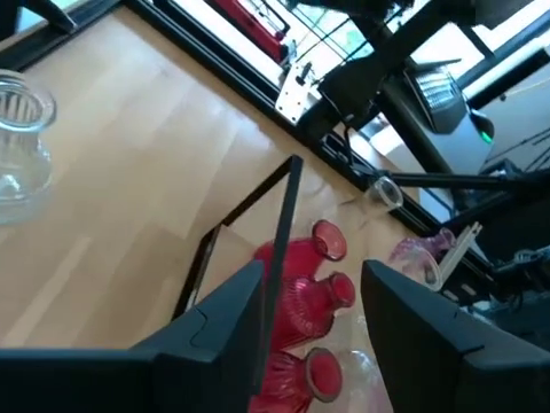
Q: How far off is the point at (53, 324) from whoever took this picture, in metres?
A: 0.312 metres
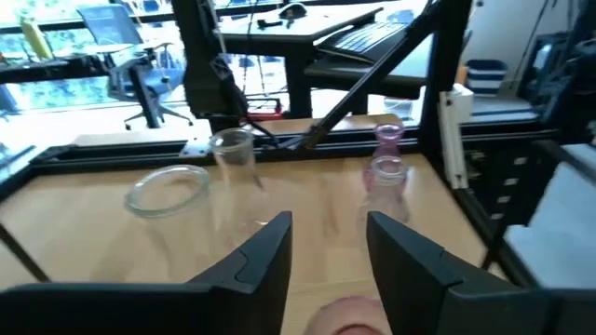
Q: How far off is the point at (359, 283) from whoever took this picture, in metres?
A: 0.326 metres
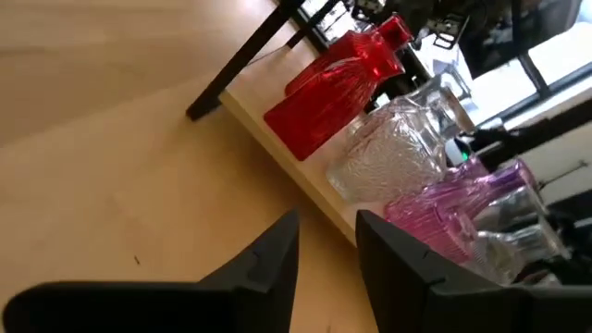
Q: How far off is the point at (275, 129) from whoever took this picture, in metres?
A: 0.257 metres
